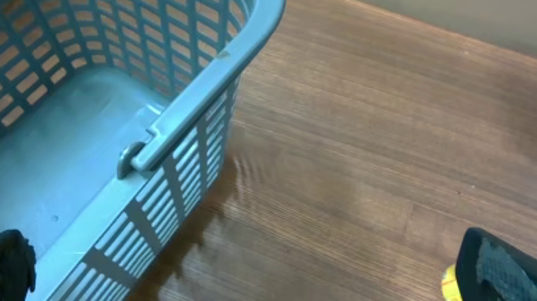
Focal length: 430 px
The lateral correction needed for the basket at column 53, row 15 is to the left.
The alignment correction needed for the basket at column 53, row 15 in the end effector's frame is 207 mm left and 45 mm down.
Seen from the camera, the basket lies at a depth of 458 mm.
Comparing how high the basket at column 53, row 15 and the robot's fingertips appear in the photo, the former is higher.
